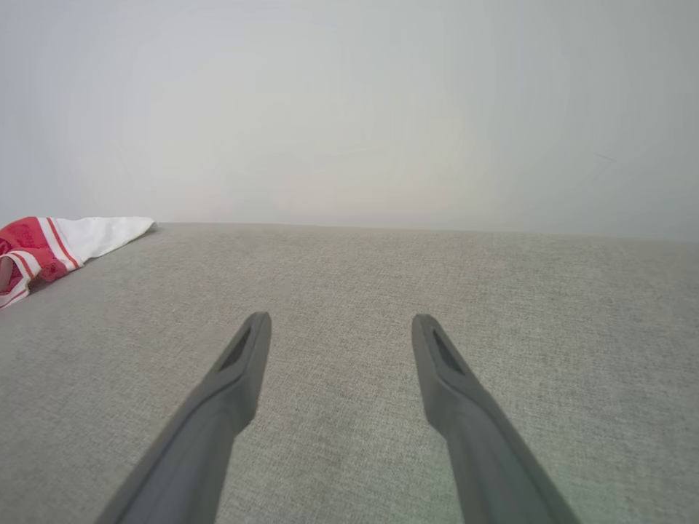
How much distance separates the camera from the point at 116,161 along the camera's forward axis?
1.816 ft

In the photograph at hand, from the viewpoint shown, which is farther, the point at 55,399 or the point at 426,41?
the point at 426,41

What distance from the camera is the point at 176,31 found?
1.398 ft

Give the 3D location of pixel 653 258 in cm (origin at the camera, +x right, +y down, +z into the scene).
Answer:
(19.7, -0.2, 23.5)

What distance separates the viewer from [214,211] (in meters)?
0.551

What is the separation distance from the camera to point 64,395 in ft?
0.668

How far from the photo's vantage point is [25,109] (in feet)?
1.804

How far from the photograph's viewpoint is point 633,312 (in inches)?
7.47

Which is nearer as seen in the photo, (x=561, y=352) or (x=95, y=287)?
(x=561, y=352)

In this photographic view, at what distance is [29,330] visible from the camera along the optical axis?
0.912ft

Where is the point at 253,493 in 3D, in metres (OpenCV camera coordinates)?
(-0.038, 0.091, 0.140)

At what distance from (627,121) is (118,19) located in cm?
59.6

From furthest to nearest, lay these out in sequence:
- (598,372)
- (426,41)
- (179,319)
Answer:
1. (426,41)
2. (179,319)
3. (598,372)

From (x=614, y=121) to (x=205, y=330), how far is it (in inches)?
16.30

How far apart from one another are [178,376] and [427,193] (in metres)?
0.348

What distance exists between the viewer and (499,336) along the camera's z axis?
18.7 centimetres

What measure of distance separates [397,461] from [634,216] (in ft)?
1.318

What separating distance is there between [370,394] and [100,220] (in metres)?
0.393

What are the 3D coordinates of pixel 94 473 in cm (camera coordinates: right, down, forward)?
(-11.8, 9.8, 15.9)

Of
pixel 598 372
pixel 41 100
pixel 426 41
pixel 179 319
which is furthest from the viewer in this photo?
pixel 41 100

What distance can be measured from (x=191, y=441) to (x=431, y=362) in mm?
53

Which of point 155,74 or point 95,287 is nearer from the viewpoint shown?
point 95,287

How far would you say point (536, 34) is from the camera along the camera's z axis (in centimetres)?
33.5
